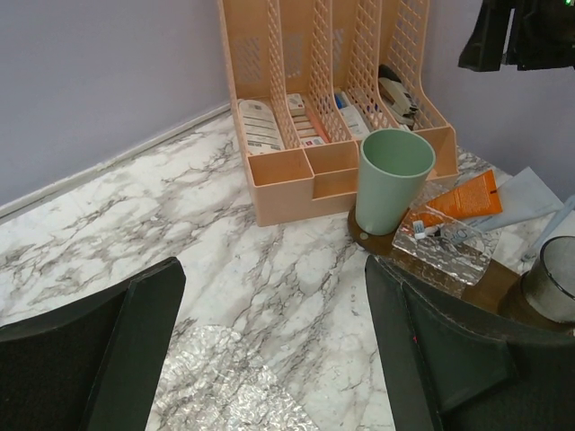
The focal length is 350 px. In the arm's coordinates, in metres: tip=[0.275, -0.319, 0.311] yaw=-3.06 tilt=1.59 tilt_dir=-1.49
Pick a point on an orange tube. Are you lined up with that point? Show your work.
Orange tube: pixel (476, 197)
Where the gripper would land, going straight down: (278, 418)
Offset right in the picture ≈ 0.210 m
Offset up in the picture ≈ 0.177 m
Picture right, in the arm's axes = (cos(yaw), sin(yaw)) = (cos(-3.06), sin(-3.06)) = (-0.997, -0.082)
Picture up, in the arm's axes = (-sin(yaw), cos(yaw)) = (0.082, -0.997)
Move = offset right × picture right + offset up × picture up = 0.210 × (-0.997, -0.082) + 0.177 × (0.082, -0.997) = (-0.195, -0.194) m
New position = tip + move = (0.275, -0.319) + (-0.195, -0.194) = (0.080, -0.513) m
Length of the move = √((-0.195)² + (-0.194)²) = 0.275 m
Lined up (within 0.02 m)? 0.275 ≥ 0.02, so no
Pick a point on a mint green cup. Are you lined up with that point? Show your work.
Mint green cup: pixel (396, 157)
Where the gripper would land, going straight down: (278, 418)
Offset right in the picture ≈ 0.151 m
Offset up in the picture ≈ 0.276 m
Picture right, in the arm's axes = (cos(yaw), sin(yaw)) = (cos(-3.06), sin(-3.06)) = (-0.997, -0.082)
Picture up, in the arm's axes = (-sin(yaw), cos(yaw)) = (0.082, -0.997)
Move = offset right × picture right + offset up × picture up = 0.151 × (-0.997, -0.082) + 0.276 × (0.082, -0.997) = (-0.128, -0.288) m
New position = tip + move = (0.275, -0.319) + (-0.128, -0.288) = (0.147, -0.607) m
Length of the move = √((-0.128)² + (-0.288)²) = 0.315 m
Lined up (within 0.02 m)? 0.315 ≥ 0.02, so no
